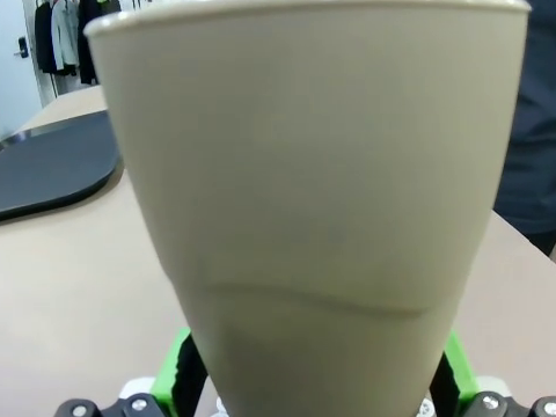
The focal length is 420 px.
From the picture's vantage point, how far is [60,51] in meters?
3.521

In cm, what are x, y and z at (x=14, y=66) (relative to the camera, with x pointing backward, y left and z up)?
(-336.0, 261.0, 141.2)

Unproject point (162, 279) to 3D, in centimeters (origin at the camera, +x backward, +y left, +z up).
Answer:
(-26.0, 7.5, -4.6)

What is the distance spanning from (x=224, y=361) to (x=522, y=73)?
1.687 ft

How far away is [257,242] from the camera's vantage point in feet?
0.198

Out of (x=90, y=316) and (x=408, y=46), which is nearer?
(x=408, y=46)

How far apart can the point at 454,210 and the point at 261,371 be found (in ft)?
0.159

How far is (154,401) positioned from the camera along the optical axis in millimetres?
91

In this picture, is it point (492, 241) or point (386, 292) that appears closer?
point (386, 292)

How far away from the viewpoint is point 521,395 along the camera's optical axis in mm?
156

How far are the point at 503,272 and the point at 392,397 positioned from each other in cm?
19.0

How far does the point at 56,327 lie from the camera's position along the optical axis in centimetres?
22.4

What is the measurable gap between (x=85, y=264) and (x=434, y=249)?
0.914 feet

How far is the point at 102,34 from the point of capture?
49 millimetres

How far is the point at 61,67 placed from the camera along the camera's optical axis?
358.8 centimetres

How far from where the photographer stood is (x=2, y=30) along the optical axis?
10.389 ft

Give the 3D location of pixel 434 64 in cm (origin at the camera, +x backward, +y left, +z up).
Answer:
(-4.5, -1.9, 1.7)

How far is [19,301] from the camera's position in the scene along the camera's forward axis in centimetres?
24.7

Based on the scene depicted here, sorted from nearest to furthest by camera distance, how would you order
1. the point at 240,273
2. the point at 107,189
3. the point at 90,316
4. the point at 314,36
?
the point at 314,36 → the point at 240,273 → the point at 90,316 → the point at 107,189

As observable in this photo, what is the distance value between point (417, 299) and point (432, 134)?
0.031 m

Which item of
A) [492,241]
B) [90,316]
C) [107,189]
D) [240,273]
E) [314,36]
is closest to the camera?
[314,36]

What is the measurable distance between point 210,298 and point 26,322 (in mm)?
227
